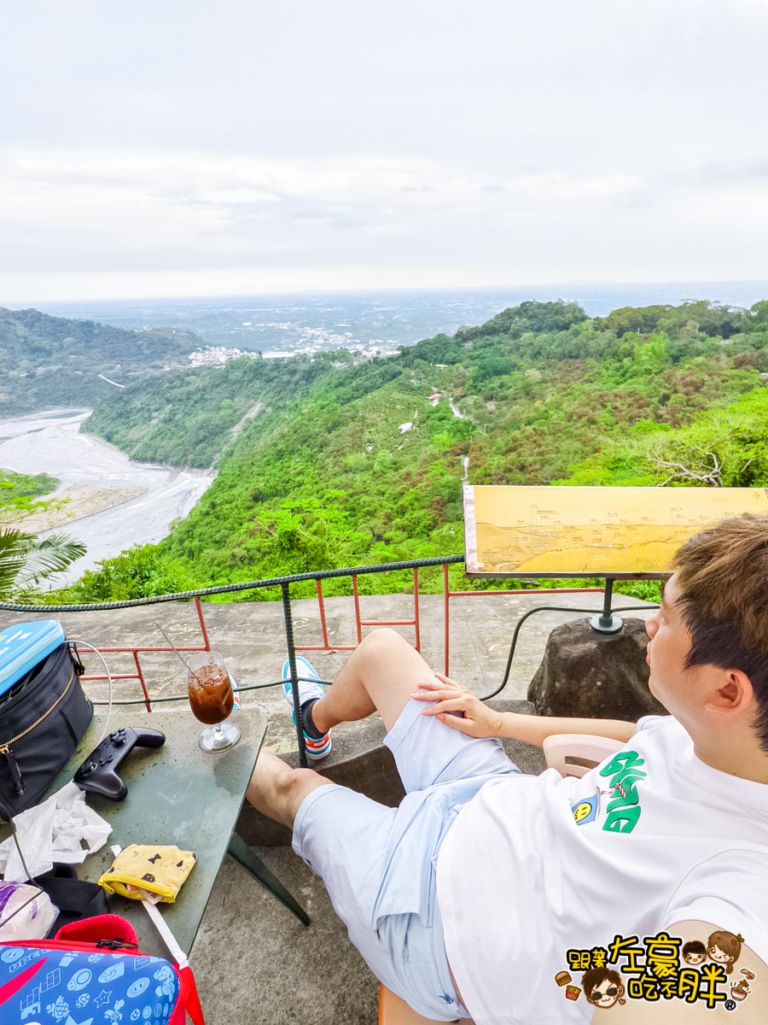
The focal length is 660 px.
I need to know: is the yellow pouch nearer the camera than the black game controller is?
Yep
I need to know: is point (58, 845) nearer the camera than the iced drink glass is?
Yep
depth from camera for point (67, 818)
Estimated at 85.1 cm.
What's the depth to point (585, 746)?
It's 94.7 cm away.
please estimate depth for point (176, 792)
Roughly 89.7 cm.
